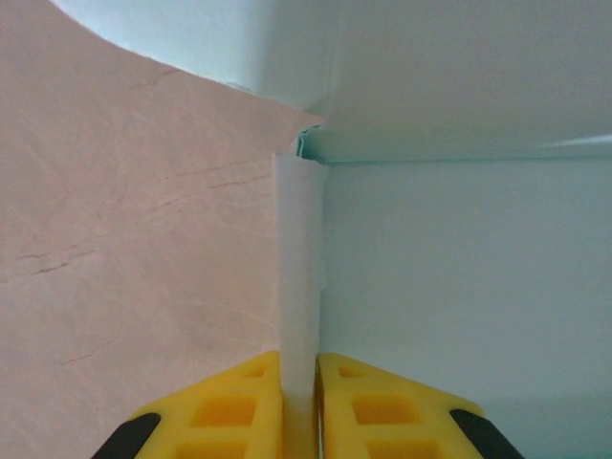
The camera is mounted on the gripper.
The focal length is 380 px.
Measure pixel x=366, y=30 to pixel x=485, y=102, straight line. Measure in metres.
0.040
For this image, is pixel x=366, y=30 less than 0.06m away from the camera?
no
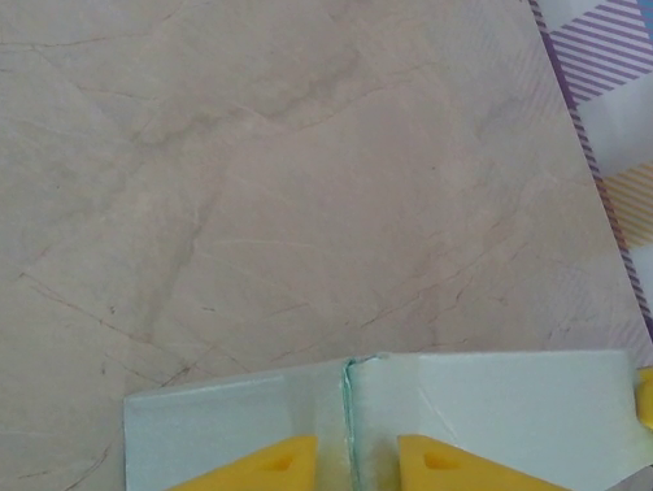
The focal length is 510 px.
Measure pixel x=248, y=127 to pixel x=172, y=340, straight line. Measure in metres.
0.098
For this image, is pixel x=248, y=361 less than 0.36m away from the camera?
yes
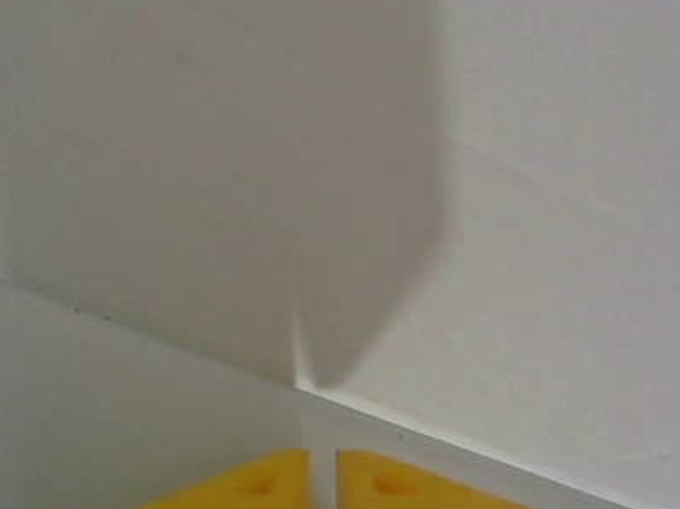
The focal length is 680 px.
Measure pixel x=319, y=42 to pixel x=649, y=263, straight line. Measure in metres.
0.067
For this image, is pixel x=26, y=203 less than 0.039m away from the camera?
no
